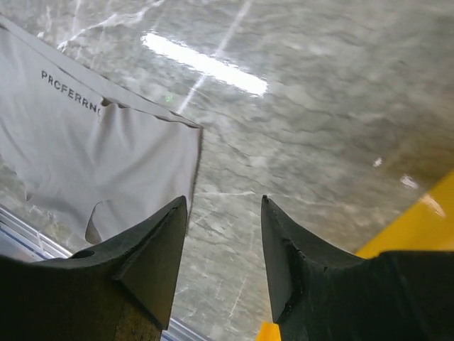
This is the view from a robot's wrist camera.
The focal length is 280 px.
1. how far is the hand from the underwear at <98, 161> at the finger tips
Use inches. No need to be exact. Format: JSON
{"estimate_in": 7}
